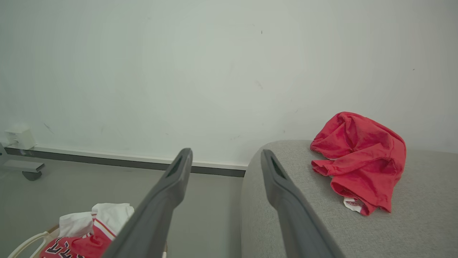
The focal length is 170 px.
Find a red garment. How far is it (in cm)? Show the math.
Location: (363, 147)
Edges: (322, 129), (394, 185)
Span in pixels = √((394 − 322)² + (185 − 129)²) = 91 px
Physical span ≈ 15.9 cm
Distance from the camera = focal length × physical span / span in pixels = 170 × 15.9 / 91 = 29.7 cm
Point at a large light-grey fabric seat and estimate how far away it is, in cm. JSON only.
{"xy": [414, 232], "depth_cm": 21.3}
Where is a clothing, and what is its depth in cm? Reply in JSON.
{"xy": [78, 245], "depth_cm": 35.9}
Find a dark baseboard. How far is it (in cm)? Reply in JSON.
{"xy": [47, 155], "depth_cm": 79.8}
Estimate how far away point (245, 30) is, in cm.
54.1
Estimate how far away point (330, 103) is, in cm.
64.1
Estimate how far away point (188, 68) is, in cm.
60.4
